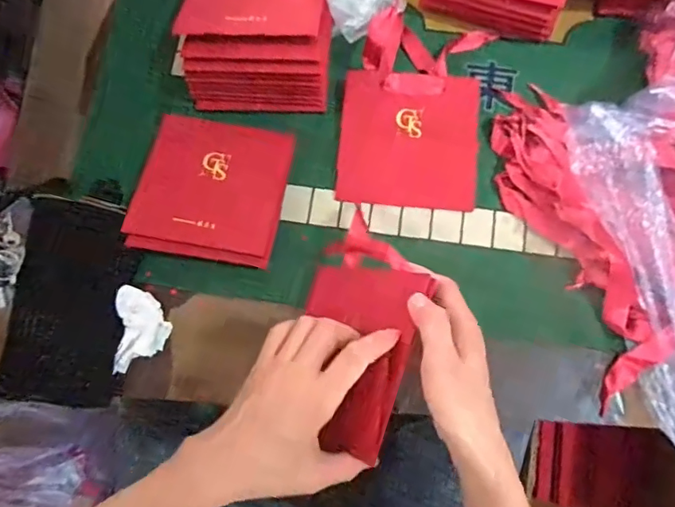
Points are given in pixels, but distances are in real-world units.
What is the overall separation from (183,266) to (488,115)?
0.35m

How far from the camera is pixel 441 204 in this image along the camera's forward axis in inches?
20.11

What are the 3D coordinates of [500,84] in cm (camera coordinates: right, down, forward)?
(17.4, -18.0, 53.8)

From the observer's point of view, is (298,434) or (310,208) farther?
(310,208)

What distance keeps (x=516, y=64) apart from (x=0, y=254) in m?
0.58

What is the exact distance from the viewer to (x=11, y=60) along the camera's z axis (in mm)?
524

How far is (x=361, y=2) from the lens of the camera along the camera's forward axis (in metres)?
0.49

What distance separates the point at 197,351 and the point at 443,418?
0.870 ft

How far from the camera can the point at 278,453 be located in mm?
323

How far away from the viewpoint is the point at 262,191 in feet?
1.68

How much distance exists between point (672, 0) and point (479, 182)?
25.7cm

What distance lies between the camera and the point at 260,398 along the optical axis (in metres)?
0.34

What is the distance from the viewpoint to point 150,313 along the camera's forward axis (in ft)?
1.60

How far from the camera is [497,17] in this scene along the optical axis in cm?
54.0

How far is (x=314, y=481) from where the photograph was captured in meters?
0.34

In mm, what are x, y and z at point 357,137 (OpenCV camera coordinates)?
(21, -119, 516)

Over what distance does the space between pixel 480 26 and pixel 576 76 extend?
0.12 metres

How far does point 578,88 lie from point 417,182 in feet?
0.67

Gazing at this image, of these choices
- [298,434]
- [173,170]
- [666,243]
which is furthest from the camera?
[173,170]

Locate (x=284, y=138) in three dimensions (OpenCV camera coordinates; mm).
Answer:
(-55, -120, 526)

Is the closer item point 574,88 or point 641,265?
point 641,265

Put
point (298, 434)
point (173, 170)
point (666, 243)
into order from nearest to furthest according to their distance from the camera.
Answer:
point (298, 434) → point (666, 243) → point (173, 170)

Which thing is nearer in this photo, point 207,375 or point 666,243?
point 666,243
